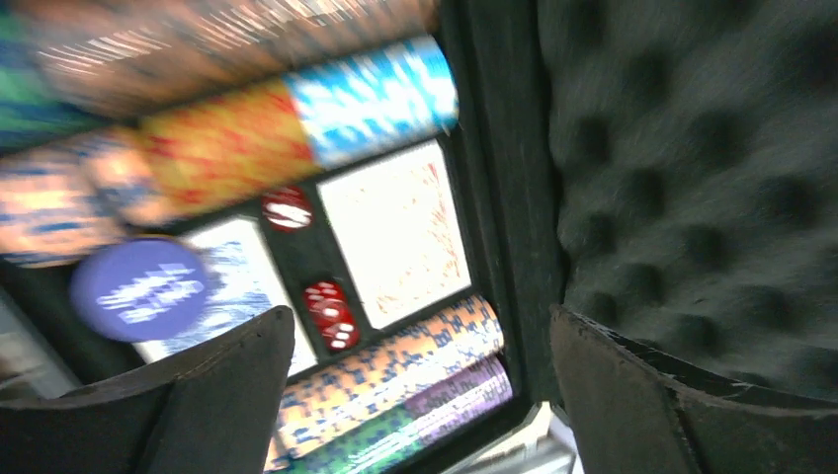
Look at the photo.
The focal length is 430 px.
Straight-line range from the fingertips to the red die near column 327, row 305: 0.099 metres.
